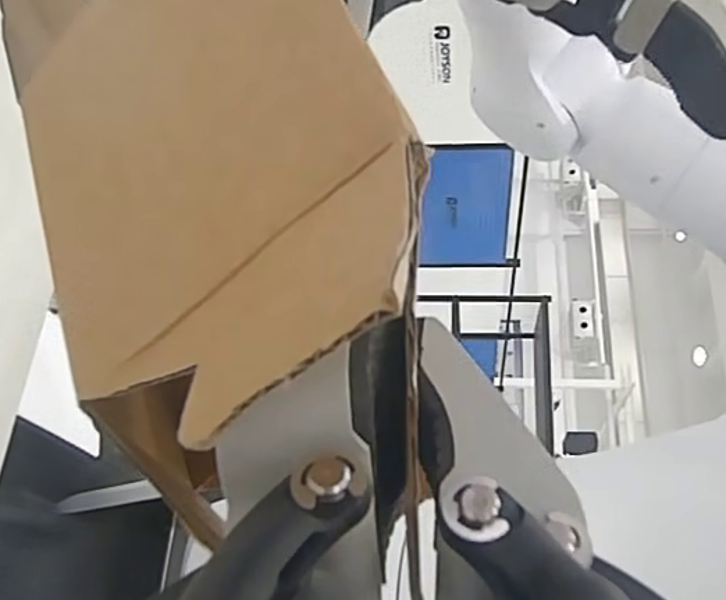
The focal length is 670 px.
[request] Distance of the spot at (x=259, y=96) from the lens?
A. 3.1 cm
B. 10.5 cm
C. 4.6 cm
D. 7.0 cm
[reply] B
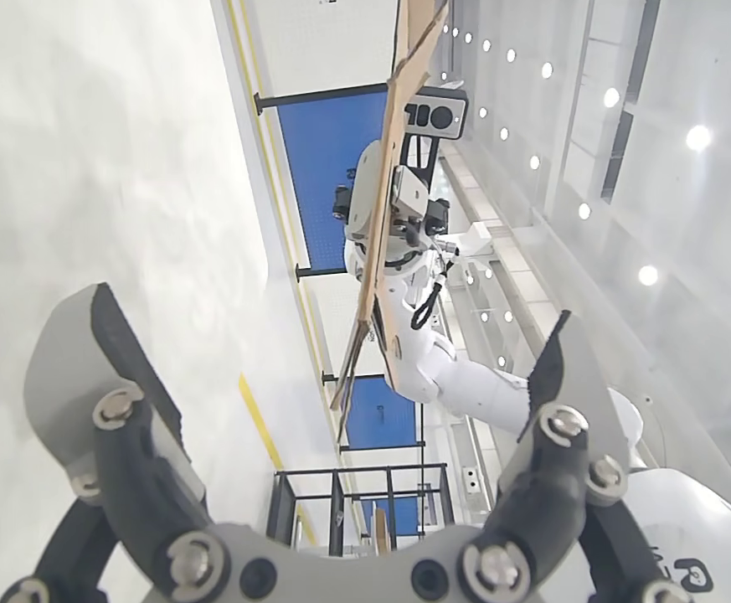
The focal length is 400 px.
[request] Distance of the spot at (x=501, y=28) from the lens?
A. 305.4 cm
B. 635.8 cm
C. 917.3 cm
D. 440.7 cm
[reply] B
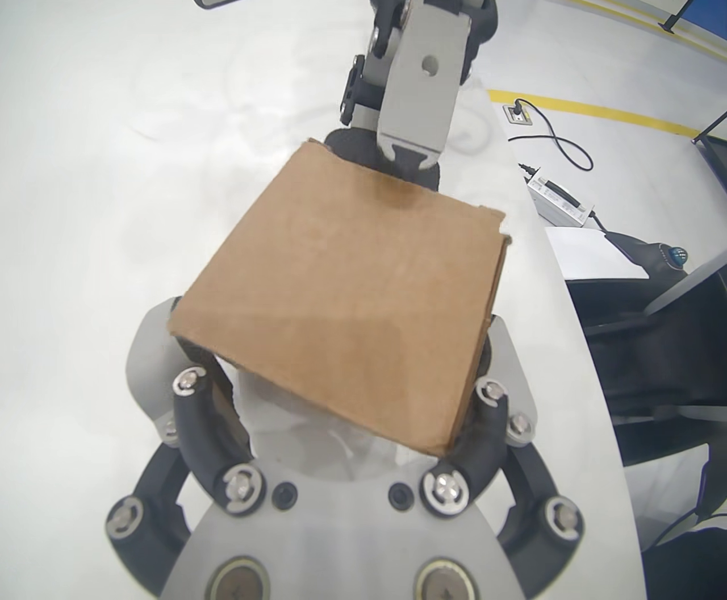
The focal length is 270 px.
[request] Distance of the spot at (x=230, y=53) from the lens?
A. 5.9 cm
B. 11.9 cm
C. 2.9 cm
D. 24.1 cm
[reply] D
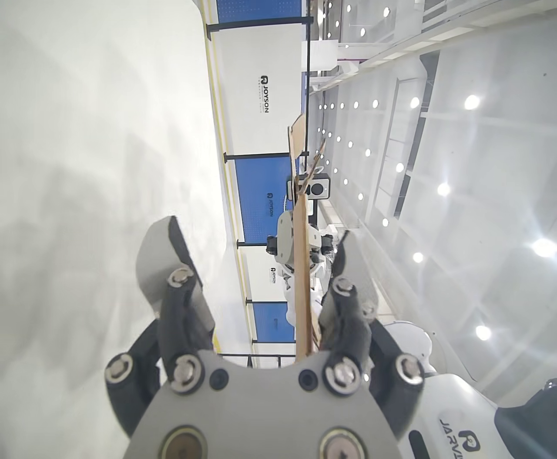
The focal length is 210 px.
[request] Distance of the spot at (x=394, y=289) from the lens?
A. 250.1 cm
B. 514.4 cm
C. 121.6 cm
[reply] B
